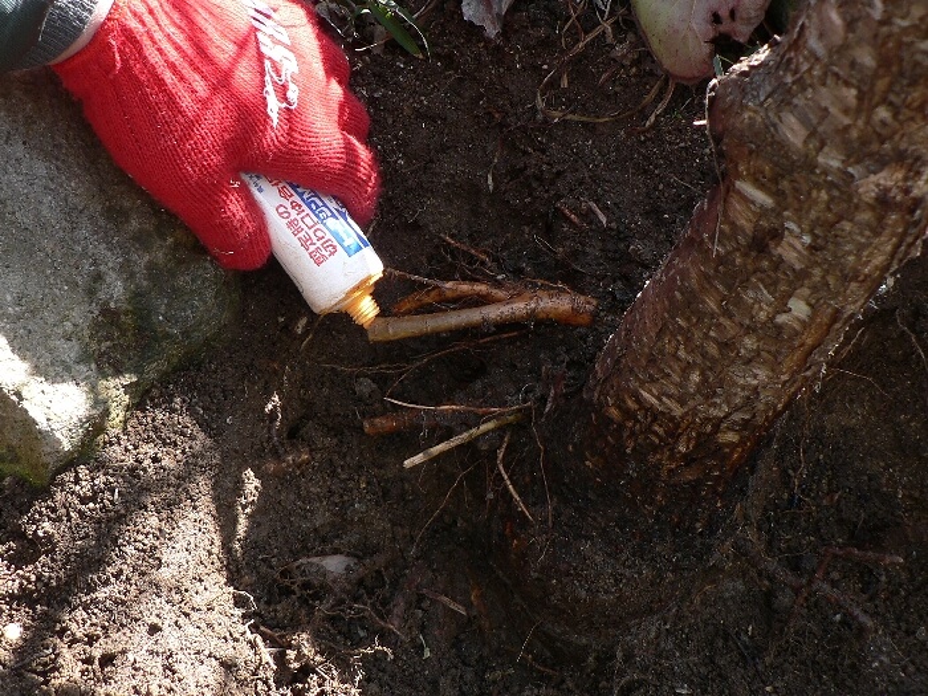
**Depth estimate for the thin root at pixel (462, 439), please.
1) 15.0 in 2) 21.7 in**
2)

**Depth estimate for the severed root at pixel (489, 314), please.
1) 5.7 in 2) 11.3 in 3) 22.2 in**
3)

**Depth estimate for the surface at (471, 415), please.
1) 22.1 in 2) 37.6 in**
1)

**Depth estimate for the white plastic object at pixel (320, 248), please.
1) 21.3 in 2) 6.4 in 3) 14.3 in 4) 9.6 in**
1)

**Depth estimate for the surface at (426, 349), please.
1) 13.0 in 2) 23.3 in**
2)

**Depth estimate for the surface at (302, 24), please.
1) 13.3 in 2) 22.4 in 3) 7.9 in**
2)

